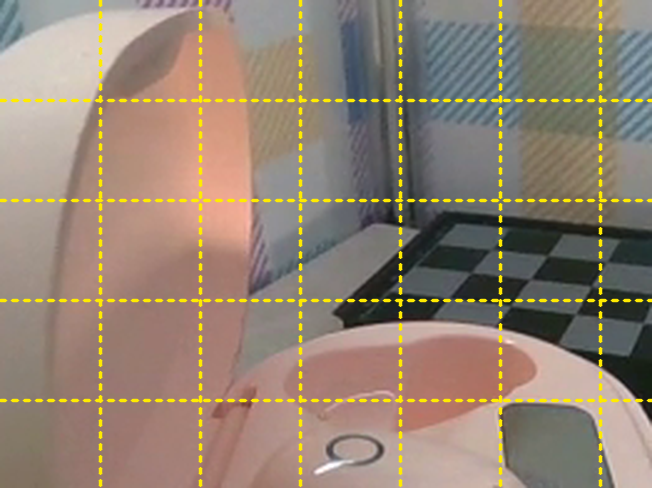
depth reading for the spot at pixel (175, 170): 9.4 cm
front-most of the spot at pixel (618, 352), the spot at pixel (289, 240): The spot at pixel (618, 352)
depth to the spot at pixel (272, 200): 78.4 cm
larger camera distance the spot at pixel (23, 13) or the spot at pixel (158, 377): The spot at pixel (23, 13)
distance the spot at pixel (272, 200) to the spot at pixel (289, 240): 4.2 cm
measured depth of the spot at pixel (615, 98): 75.8 cm
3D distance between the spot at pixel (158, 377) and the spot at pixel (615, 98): 72.2 cm
